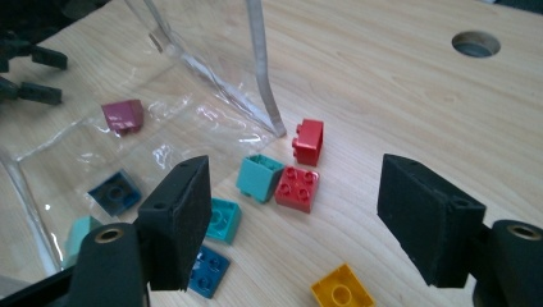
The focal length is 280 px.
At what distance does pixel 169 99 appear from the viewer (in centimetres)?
34.3

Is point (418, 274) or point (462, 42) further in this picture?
point (462, 42)

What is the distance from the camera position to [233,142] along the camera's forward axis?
29.4cm

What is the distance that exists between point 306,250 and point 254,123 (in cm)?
14.3

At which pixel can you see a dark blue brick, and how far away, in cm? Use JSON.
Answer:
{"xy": [115, 192], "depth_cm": 25.3}

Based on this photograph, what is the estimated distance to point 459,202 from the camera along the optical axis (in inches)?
2.65

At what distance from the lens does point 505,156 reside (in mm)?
245

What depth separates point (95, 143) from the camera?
0.32 meters

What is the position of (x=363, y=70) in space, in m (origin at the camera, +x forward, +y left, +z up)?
(0.323, -0.107, 0.096)

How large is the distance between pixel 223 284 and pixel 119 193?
4.98 inches

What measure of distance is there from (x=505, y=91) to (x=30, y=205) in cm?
50.1

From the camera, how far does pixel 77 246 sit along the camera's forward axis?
0.22 meters

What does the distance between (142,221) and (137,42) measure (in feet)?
1.42

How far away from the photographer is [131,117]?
1.017 feet

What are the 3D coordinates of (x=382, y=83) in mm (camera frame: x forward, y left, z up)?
(309, -124, 78)

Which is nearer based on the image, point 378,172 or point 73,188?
point 378,172

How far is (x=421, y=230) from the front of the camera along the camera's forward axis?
76 mm

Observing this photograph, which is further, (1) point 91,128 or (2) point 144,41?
(2) point 144,41
